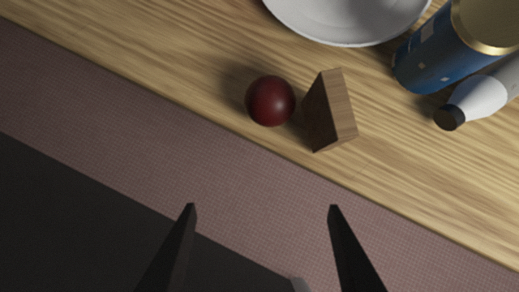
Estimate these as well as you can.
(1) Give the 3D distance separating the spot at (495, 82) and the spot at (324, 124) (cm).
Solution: 21
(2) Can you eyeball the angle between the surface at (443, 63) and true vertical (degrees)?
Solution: 0
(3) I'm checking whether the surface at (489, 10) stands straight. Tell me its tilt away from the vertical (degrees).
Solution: 90
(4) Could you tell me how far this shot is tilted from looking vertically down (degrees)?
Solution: 9
